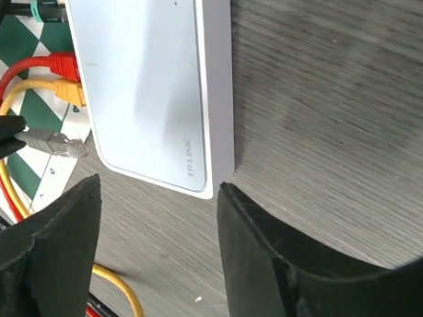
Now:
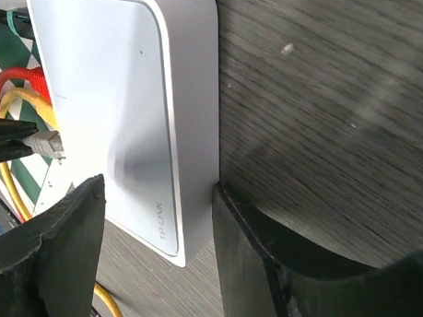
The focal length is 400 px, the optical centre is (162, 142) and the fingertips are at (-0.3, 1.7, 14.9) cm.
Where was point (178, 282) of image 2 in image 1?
[188, 233]
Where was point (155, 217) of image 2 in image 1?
[183, 156]
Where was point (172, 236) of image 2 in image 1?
[201, 170]
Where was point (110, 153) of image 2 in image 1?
[136, 108]
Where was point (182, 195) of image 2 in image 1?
[210, 130]
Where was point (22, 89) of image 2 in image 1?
[32, 79]
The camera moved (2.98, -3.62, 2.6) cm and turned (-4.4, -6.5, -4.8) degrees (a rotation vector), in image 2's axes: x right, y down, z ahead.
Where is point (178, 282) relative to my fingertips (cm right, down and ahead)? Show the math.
In image 1: (188, 233)
Lens distortion: small
Without the rotation = (188, 233) rotated by (4.4, 6.5, 4.8) degrees = (227, 206)
Parallax in y = 206 - 282 = -76 px
Pixels from centre = 206 - 142 = 64 px
Depth = (focal length × move down - pixels from centre × move ahead) / parallax = (400 × (-3.62) - 64 × 2.6) / (-76) = (-1448 - 166.4) / (-76) = -1614.4 / (-76) = 21.2 cm
Right of the camera = (x - centre x) × depth / focal length = (178 - 162) × 21.2 / 400 = 0.8 cm
Down from the camera = (y - centre y) × depth / focal length = (282 - 142) × 21.2 / 400 = 7.4 cm
Offset = (right, down, depth) - fingertips = (0.8, 7.4, 21.2) - (-0.3, 1.7, 14.9) = (1.1, 5.7, 6.3) cm
Between the fingers? no
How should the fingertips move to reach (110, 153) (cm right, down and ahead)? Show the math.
In image 1: (136, 108)
Lens distortion: small
Without the rotation = (136, 108) rotated by (4.4, 6.5, 4.8) degrees = (186, 77)
Parallax in x = 186 - 110 = 76 px
Pixels from centre = 186 - 162 = 24 px
Depth = (focal length × move right - pixels from centre × move ahead) / parallax = (400 × 2.98 - 24 × 2.6) / 76 = (1192 - 62.4) / 76 = 1129.6 / 76 = 14.9 cm
Right of the camera = (x - centre x) × depth / focal length = (110 - 162) × 14.9 / 400 = -1.9 cm
Down from the camera = (y - centre y) × depth / focal length = (153 - 142) × 14.9 / 400 = 0.4 cm
Offset = (right, down, depth) - fingertips = (-1.9, 0.4, 14.9) - (-0.3, 1.7, 14.9) = (-1.6, -1.3, 0.0) cm
Between the fingers? maybe
